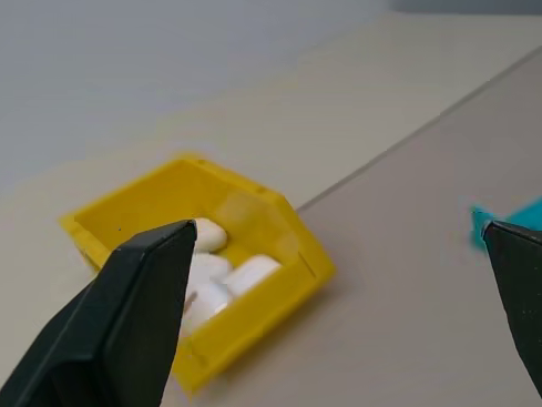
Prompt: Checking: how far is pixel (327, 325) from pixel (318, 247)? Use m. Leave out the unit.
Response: 0.051

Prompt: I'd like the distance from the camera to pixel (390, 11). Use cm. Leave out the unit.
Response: 92.3

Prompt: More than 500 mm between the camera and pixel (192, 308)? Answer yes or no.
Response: No

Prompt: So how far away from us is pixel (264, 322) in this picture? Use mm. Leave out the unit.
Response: 266

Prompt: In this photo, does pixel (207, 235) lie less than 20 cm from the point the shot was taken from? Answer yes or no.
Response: No

